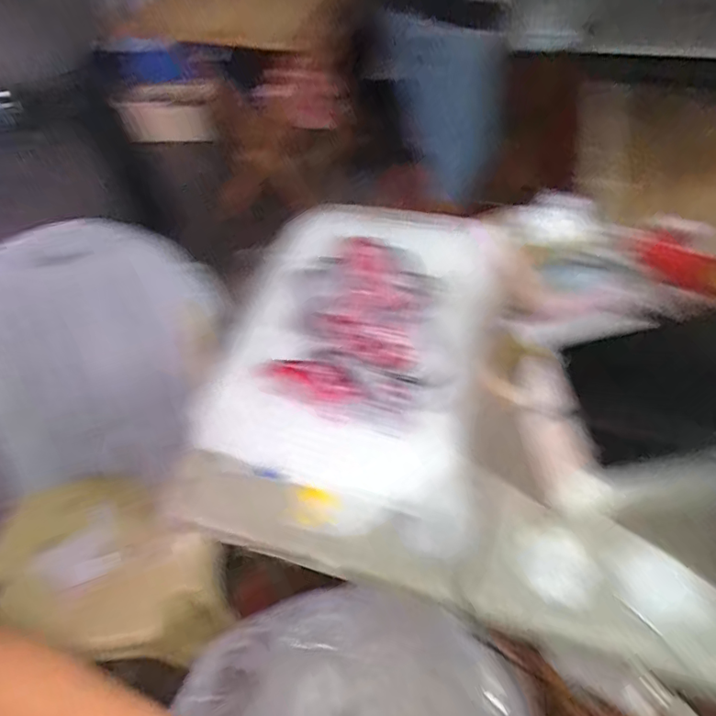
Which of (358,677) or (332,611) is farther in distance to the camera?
(358,677)

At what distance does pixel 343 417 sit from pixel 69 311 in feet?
1.780

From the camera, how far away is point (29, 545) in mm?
928

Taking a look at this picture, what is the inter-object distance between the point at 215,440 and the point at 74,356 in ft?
1.553

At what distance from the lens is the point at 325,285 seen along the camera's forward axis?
2.689 ft

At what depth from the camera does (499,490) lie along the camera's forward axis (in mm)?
569

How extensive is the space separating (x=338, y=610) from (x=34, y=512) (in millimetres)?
569

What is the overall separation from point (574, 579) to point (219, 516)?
385mm

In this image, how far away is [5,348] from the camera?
3.227ft

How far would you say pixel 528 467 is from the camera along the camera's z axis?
0.594m

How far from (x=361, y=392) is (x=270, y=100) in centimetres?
208.6

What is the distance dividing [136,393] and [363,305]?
0.505m

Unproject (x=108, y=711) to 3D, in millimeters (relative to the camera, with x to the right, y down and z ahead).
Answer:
(-183, 260, 391)

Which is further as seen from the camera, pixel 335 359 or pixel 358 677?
pixel 358 677

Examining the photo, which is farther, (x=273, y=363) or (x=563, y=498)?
(x=273, y=363)

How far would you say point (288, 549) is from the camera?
58.1 cm

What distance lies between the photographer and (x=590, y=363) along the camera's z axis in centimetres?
53.6

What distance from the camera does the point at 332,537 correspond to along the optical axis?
1.916 feet

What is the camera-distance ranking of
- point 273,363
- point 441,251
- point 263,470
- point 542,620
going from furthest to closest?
point 441,251, point 273,363, point 263,470, point 542,620

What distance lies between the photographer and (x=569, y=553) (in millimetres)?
549

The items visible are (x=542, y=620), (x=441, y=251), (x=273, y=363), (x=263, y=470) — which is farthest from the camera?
(x=441, y=251)

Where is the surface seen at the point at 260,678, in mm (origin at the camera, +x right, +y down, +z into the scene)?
(-140, 458, 760)

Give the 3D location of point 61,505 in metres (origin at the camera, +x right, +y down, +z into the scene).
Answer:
(-0.520, 0.259, 0.934)
